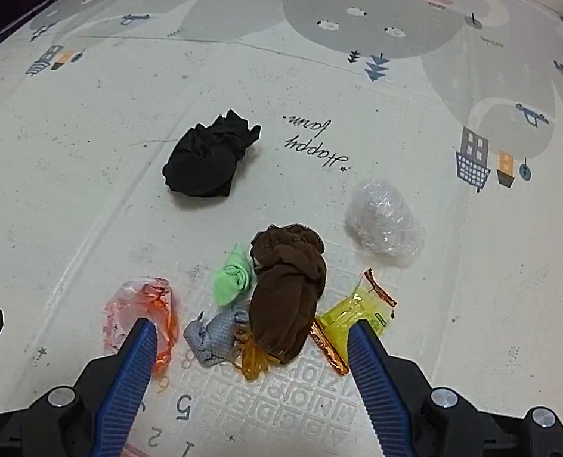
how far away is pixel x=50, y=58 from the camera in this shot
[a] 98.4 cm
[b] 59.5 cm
[b]
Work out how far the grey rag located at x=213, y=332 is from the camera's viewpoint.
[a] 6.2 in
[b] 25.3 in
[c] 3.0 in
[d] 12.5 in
[d]
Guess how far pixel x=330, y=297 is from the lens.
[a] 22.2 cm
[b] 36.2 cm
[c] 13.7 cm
[b]
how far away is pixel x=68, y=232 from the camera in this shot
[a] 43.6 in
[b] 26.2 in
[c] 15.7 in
[c]
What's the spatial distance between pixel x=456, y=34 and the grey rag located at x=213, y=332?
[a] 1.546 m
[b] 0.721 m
[b]
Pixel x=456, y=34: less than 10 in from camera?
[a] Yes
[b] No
[b]
